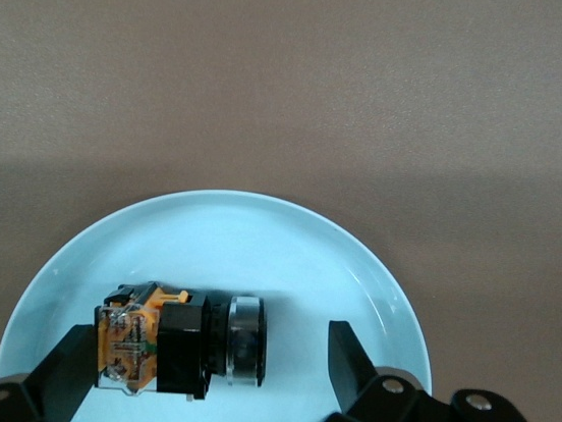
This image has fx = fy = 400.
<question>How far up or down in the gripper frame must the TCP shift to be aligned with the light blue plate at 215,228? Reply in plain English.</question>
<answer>You'd move 41mm up.</answer>
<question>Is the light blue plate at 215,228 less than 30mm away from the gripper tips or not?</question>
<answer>No</answer>
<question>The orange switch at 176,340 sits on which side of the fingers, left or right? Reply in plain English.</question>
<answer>Left, no doubt.</answer>
